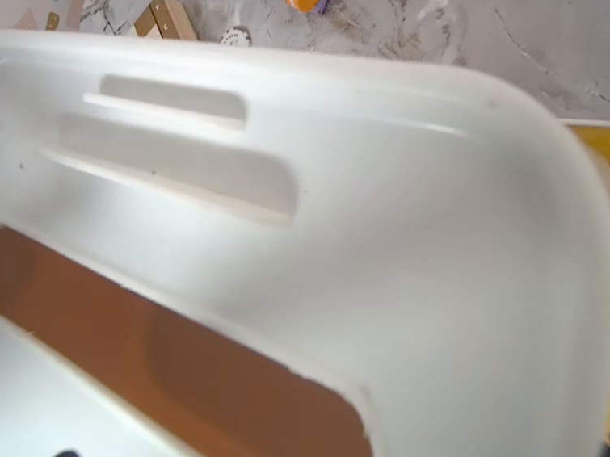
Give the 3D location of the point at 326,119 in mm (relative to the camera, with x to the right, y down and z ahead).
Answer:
(4, -18, 94)

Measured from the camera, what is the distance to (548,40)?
0.329m

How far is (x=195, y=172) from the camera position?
0.386 feet

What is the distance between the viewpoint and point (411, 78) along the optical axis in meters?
0.082

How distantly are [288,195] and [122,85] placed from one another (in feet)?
0.189

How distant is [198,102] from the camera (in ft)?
0.377

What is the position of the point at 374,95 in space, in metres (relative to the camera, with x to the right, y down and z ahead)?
(0.012, -0.020, 0.086)

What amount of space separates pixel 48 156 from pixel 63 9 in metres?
0.649

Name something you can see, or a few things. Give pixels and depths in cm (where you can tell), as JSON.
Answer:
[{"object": "checkered chessboard", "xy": [167, 16], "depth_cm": 50.8}, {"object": "white box", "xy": [414, 233]}]

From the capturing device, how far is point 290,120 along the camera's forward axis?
0.099 metres

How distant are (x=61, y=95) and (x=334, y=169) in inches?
3.48

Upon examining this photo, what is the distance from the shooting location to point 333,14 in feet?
1.409

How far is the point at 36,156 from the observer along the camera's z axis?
152 mm

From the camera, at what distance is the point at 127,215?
0.130 metres
